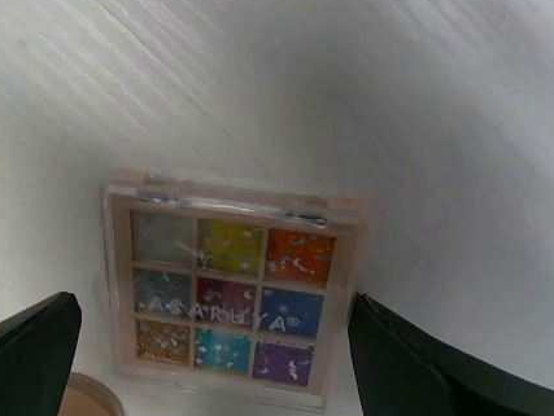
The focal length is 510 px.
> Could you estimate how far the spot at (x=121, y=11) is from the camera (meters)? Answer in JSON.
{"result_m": 0.119}
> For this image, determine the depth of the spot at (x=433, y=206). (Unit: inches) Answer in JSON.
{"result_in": 5.3}
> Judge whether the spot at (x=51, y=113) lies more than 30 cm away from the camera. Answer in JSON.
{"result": false}
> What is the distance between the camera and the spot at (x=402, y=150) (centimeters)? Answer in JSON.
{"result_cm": 12.9}
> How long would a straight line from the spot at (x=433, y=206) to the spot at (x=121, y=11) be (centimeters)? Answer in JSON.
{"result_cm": 9.1}
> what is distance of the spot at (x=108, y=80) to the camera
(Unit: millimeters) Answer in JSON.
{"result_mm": 127}
